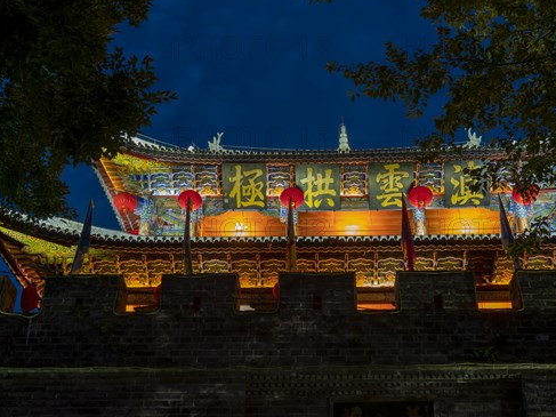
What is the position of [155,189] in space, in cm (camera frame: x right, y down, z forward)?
(-324, -51, 1713)

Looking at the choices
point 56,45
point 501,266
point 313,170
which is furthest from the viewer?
point 313,170

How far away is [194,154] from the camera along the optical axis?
16.8m

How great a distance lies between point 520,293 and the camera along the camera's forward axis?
663cm

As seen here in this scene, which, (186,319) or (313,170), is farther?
(313,170)

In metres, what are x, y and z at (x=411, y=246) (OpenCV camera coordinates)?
(2.72, 0.77, 13.12)

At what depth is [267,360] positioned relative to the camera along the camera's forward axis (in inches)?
253

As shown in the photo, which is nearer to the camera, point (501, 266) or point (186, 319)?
point (186, 319)

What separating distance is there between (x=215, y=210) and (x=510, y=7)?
1089 cm

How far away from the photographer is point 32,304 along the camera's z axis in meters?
13.4

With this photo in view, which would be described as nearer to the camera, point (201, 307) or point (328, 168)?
point (201, 307)

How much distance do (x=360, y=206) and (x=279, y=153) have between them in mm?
2567

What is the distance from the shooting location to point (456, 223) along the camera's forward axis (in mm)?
17375

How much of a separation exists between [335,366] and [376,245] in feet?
25.5

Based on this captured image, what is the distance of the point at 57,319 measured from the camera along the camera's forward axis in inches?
265

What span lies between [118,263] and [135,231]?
144 inches

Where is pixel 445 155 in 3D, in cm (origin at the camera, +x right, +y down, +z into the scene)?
(433, -135, 1656)

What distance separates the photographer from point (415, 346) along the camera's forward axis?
6.40 metres

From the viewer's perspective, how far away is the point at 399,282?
676 cm

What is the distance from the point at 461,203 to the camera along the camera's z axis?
1665cm

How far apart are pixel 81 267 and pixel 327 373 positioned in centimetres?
888

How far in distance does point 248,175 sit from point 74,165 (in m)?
10.2

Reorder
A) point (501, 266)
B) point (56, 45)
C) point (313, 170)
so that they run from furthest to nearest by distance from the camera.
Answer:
point (313, 170) > point (501, 266) > point (56, 45)
